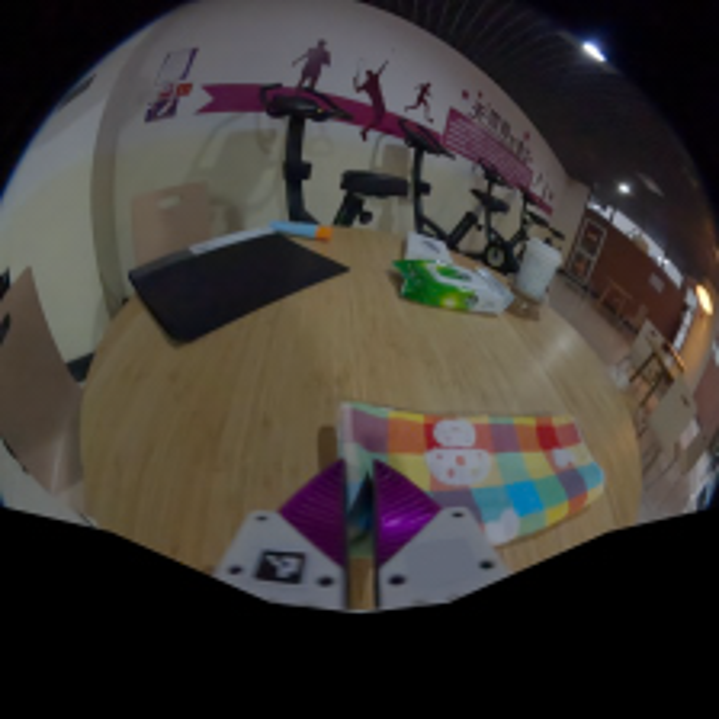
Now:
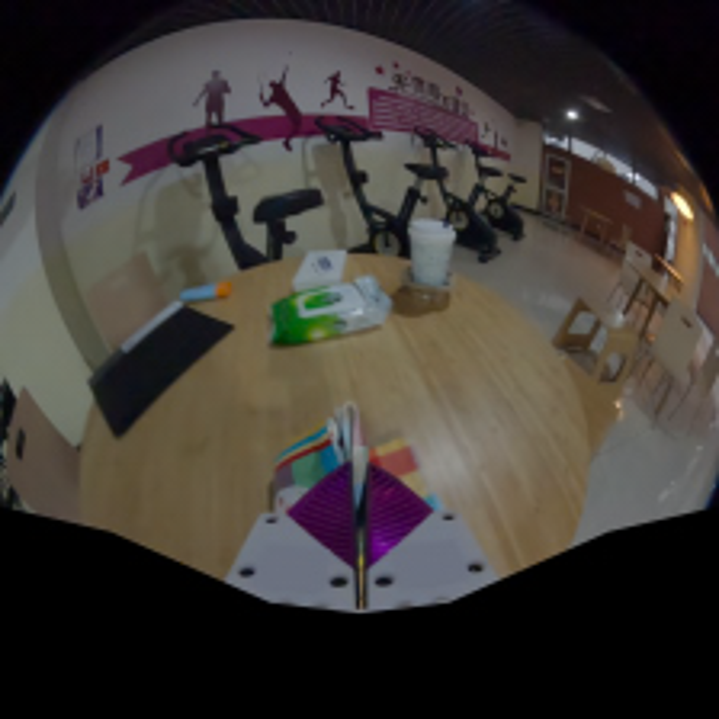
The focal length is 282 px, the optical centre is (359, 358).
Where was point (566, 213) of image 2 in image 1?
[590, 279]
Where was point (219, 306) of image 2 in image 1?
[321, 247]
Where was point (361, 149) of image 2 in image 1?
[429, 161]
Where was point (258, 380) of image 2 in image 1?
[397, 326]
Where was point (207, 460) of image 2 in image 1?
[350, 397]
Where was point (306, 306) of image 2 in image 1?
[440, 273]
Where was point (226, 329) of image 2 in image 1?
[340, 268]
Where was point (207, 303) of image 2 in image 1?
[304, 239]
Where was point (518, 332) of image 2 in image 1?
[590, 357]
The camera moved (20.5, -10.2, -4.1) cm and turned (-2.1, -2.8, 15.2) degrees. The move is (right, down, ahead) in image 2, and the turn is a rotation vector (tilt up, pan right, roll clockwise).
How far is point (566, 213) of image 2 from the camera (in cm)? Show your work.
Match in image 1: (590, 279)
Lens distortion: too large to triangulate
Estimated depth ≈ 440.5 cm
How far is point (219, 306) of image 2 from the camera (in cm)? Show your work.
Match in image 1: (321, 247)
Lens distortion: too large to triangulate
Estimated depth ≈ 58.1 cm
